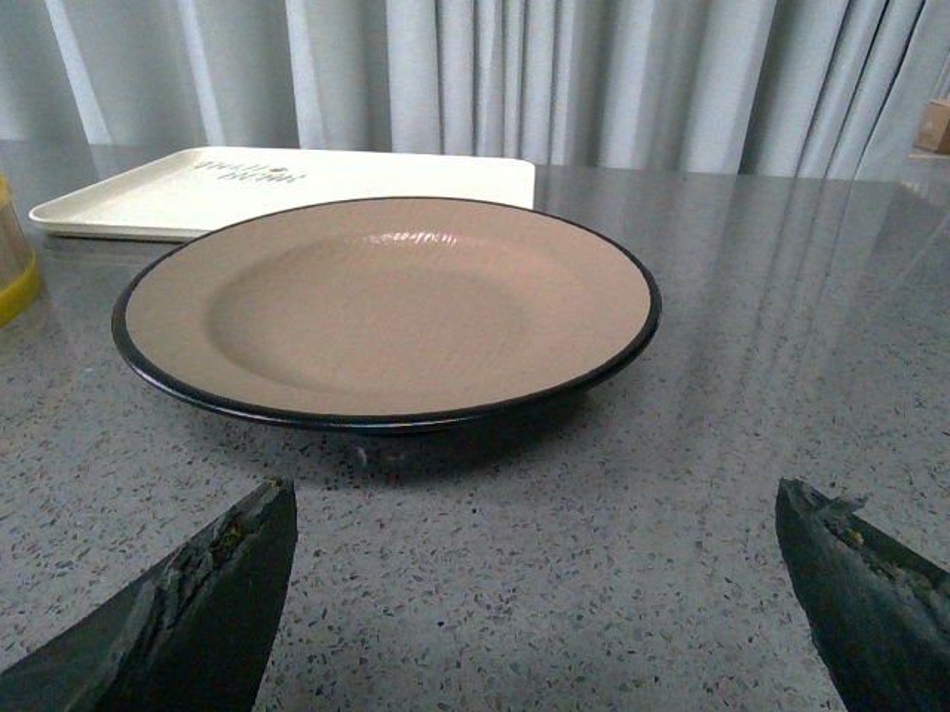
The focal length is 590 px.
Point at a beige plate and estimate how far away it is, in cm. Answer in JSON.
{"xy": [383, 315], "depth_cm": 29.4}
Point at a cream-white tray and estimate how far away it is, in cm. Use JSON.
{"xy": [196, 192], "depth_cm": 55.5}
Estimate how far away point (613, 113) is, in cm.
66.2
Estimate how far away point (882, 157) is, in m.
0.64
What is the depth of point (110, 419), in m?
0.25
